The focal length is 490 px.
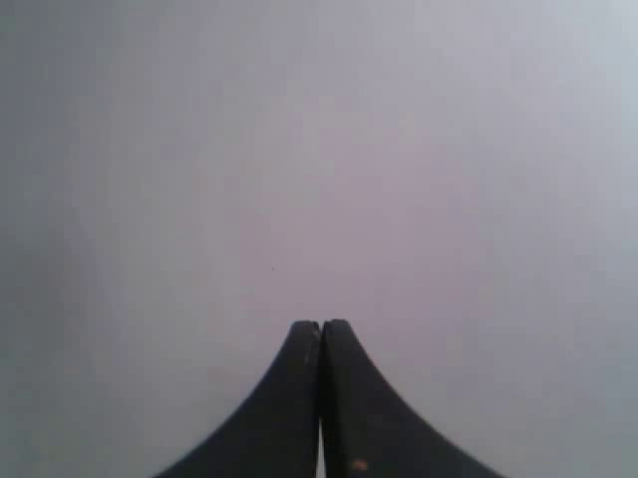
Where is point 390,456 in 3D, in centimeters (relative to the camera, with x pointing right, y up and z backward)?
(0.9, -3.1, -6.5)

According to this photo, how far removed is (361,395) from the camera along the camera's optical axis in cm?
8.2

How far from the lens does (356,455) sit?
0.214 ft

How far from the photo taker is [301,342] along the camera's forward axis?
0.336 ft

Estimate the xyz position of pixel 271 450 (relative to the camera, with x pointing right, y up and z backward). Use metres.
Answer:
(-0.006, -0.031, -0.066)

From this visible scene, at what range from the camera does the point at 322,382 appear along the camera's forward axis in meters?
0.099

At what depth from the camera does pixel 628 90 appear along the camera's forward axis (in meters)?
0.406

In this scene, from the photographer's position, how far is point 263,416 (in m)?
0.076

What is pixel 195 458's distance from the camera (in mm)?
64

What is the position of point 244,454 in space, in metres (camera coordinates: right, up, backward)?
(-0.010, -0.031, -0.065)

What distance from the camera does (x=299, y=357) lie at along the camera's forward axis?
9.6 cm

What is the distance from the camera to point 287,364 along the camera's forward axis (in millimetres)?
93
